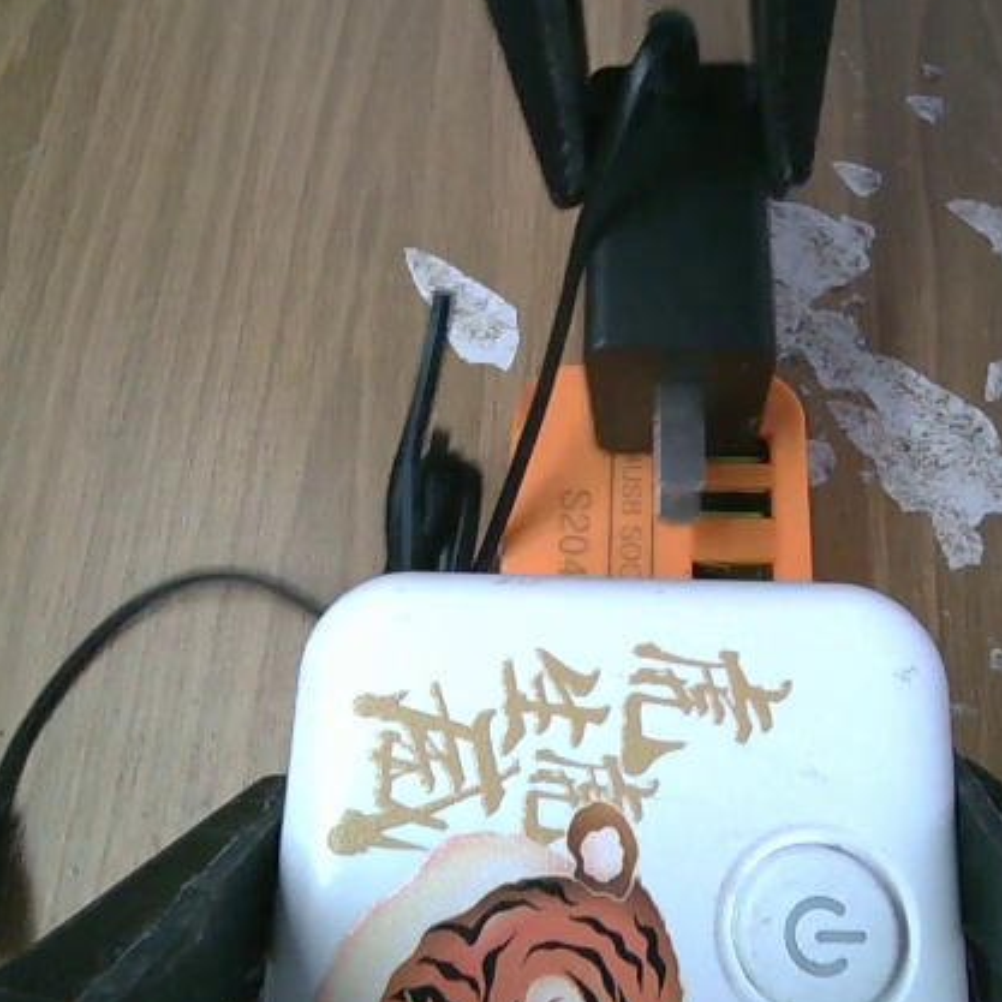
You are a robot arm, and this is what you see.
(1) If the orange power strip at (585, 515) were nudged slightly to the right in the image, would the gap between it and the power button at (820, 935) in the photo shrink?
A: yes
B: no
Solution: A
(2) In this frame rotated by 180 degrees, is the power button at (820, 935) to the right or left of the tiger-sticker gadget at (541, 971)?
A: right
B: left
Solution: B
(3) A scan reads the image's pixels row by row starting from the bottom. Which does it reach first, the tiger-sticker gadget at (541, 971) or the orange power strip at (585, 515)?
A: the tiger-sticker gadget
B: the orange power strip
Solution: A
